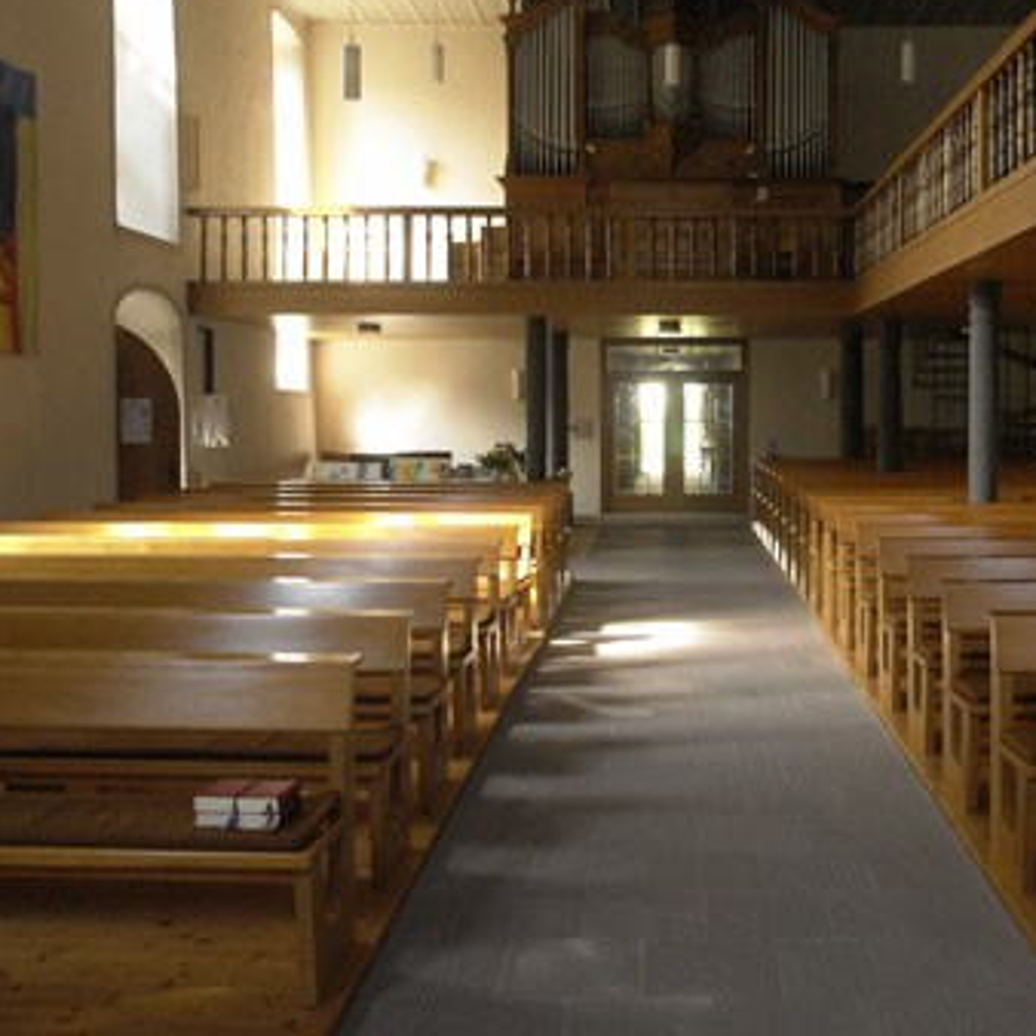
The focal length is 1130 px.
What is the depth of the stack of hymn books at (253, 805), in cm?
292.2
